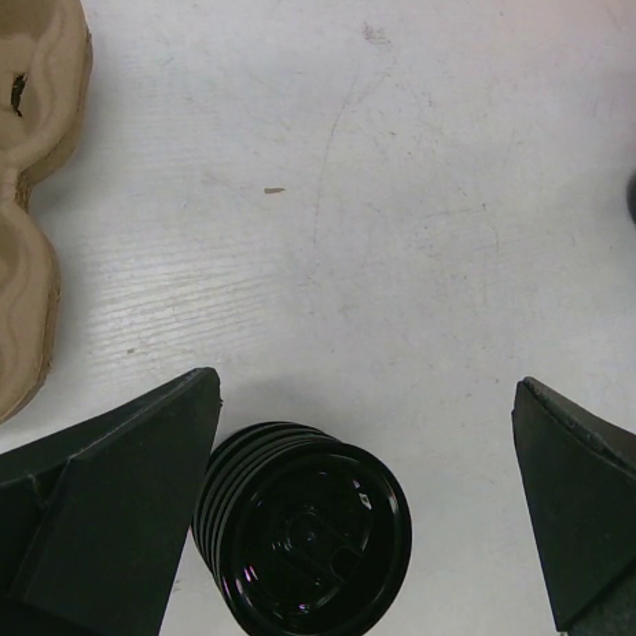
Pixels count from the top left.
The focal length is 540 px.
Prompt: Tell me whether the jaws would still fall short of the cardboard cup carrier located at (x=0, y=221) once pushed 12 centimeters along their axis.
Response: No.

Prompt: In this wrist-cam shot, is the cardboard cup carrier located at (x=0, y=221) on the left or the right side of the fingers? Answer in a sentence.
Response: Measured against the claw, the cardboard cup carrier located at (x=0, y=221) lies left.

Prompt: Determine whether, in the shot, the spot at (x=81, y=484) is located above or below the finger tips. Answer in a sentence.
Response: The spot at (x=81, y=484) appears below the finger tips in the shot.

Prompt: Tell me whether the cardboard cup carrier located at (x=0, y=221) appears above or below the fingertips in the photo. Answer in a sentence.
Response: In the photo, the cardboard cup carrier located at (x=0, y=221) is above the fingertips.

